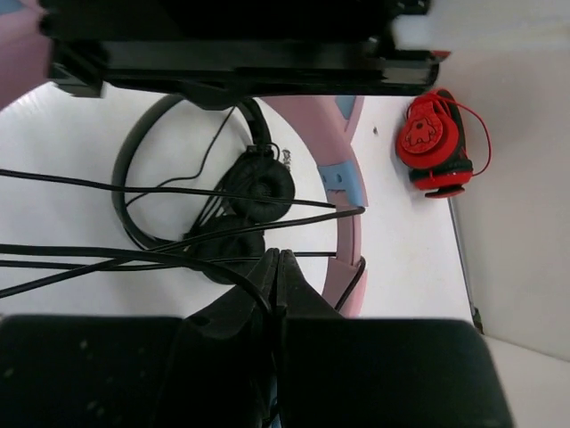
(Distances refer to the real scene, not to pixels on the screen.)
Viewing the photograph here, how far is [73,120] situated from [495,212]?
2.183 feet

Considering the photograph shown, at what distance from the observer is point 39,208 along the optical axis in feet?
0.88

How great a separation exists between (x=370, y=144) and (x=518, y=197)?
0.30 meters

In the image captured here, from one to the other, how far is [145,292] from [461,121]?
1.779ft

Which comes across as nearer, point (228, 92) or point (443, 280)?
point (228, 92)

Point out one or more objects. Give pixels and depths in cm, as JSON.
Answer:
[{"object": "headband", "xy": [343, 241], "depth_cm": 17.0}]

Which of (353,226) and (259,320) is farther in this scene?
(353,226)

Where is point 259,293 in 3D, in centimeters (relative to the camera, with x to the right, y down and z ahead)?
(-0.9, 2.2, 9.2)

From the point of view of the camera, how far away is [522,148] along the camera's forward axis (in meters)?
0.55

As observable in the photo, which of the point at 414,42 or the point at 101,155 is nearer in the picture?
the point at 414,42

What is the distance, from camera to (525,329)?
709 millimetres

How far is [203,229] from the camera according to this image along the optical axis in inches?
12.93

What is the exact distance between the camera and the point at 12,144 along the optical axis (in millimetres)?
255

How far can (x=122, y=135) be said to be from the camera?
300mm

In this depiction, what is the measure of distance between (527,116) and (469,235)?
10.47 inches

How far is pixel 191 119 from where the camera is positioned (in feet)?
1.10

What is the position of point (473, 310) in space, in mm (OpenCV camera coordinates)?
(404, 222, 776)

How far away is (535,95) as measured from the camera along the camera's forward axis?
506 millimetres
